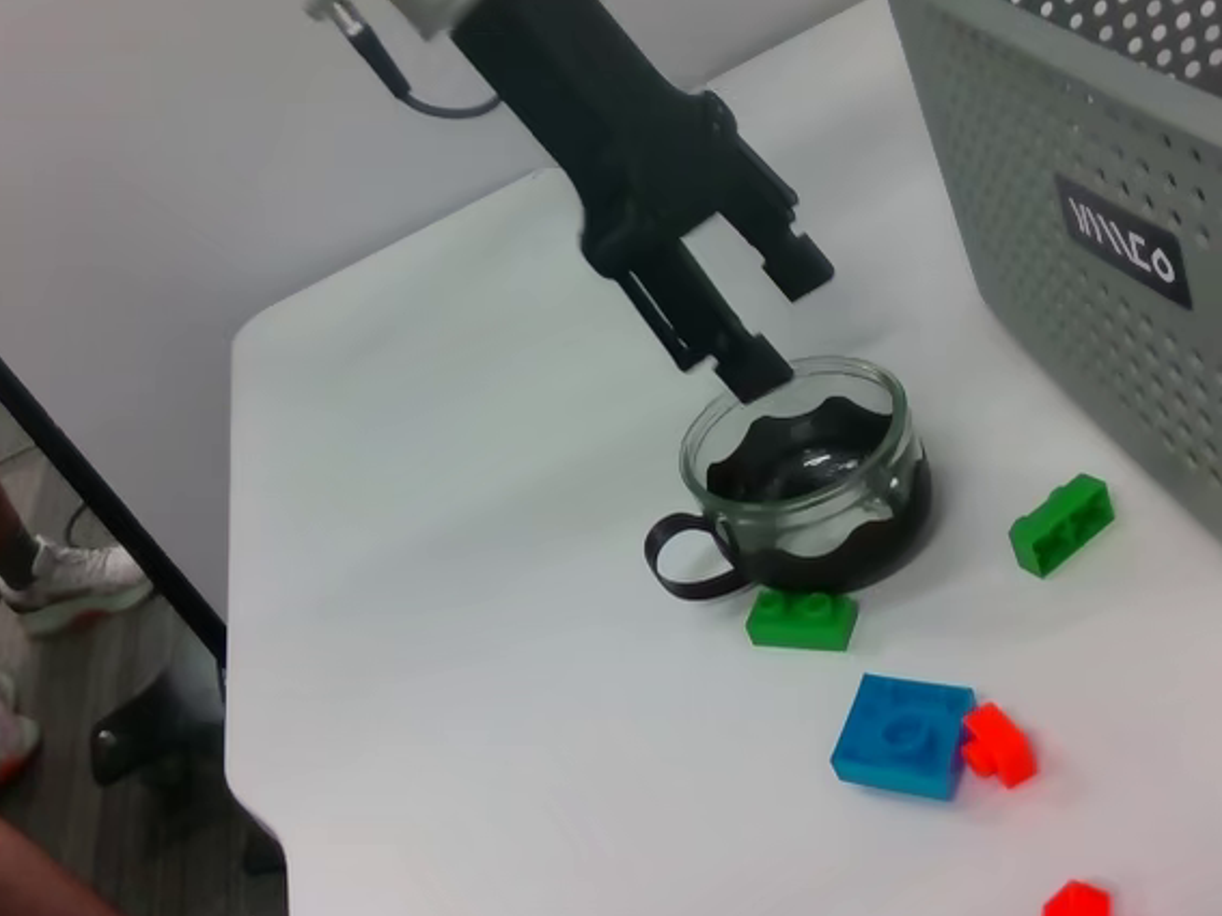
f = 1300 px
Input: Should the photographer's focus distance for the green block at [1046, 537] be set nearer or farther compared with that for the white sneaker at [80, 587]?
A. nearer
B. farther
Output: A
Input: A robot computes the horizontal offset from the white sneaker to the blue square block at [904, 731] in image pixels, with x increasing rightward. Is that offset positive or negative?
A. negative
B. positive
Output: B
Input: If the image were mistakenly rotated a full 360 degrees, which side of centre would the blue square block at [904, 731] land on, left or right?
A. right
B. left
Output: A
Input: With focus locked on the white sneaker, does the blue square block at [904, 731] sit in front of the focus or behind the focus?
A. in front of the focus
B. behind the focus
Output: A
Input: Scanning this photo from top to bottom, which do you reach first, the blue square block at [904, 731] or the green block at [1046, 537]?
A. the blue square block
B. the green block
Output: B
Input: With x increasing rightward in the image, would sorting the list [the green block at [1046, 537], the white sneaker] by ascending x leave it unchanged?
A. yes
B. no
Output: B
